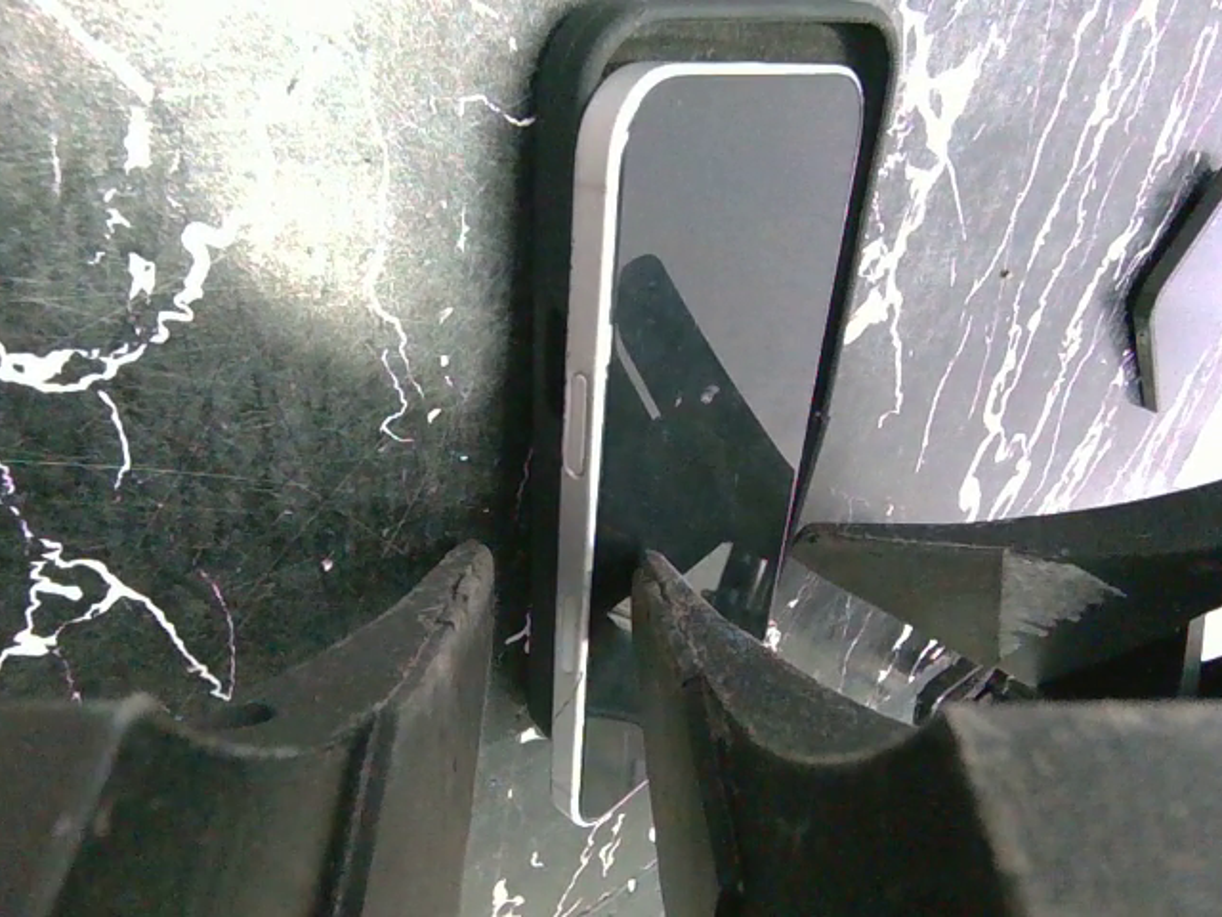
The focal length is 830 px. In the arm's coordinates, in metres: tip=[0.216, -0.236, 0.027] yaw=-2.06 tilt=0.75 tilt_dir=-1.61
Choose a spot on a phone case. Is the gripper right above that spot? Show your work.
Phone case: pixel (751, 39)
Spot straight below the gripper: (558, 564)
Gap right in the picture ≈ 0.043 m
Gap up in the picture ≈ 0.083 m
Picture right, in the arm's axes = (cos(yaw), sin(yaw)) = (cos(-2.06), sin(-2.06)) = (-0.470, -0.883)
Picture up, in the arm's axes = (-sin(yaw), cos(yaw)) = (0.883, -0.470)
Move = gap right × picture right + gap up × picture up = 0.043 × (-0.470, -0.883) + 0.083 × (0.883, -0.470) = (0.053, -0.077) m
Target = tip + move = (0.216, -0.236) + (0.053, -0.077) = (0.269, -0.313) m
Length of the move = √(0.053² + (-0.077)²) = 0.093 m
Lined up (within 0.02 m)? 0.093 ≥ 0.02, so no
